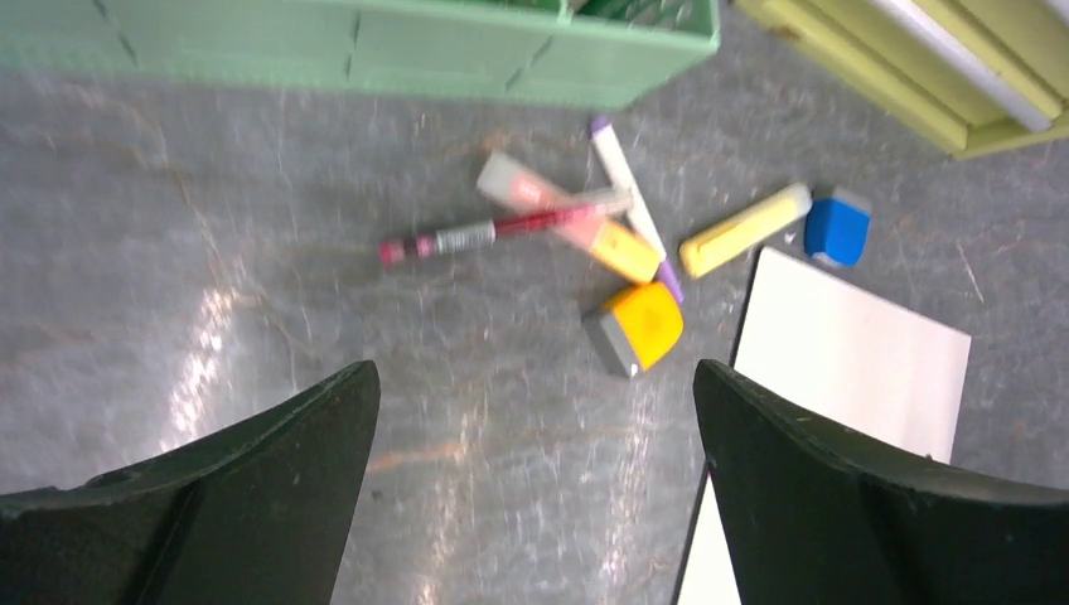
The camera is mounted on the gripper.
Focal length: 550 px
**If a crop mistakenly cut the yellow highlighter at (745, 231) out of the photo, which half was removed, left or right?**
right

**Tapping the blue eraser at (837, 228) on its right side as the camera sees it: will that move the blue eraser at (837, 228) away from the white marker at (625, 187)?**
no

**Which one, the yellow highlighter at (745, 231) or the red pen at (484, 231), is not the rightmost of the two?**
the red pen

